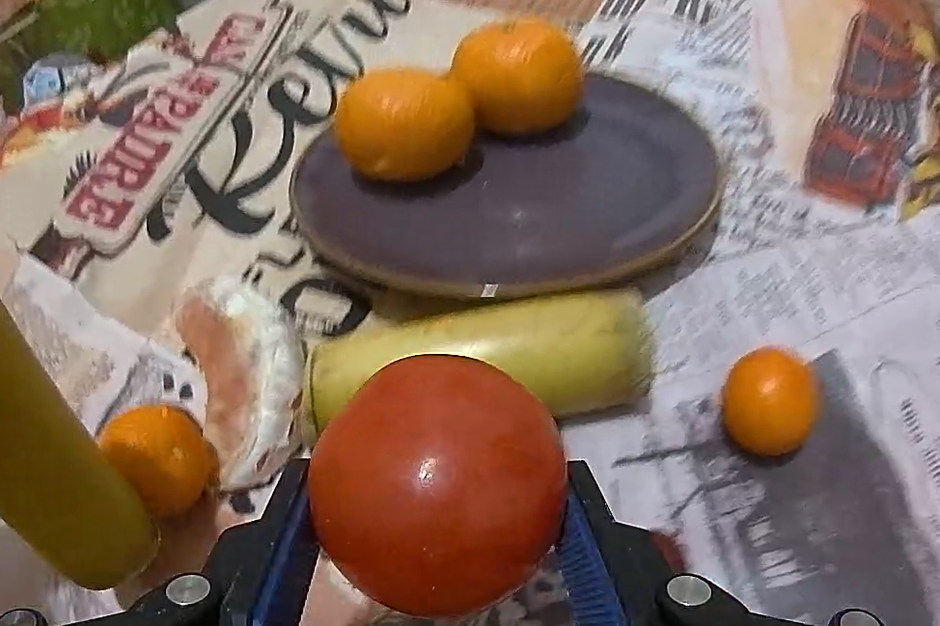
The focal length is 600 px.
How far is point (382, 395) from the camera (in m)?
0.104
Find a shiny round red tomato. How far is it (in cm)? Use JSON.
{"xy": [441, 470], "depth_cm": 9.0}
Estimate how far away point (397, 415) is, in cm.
9.8
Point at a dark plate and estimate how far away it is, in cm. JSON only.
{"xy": [596, 200], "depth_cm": 24.8}
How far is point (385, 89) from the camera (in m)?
0.249
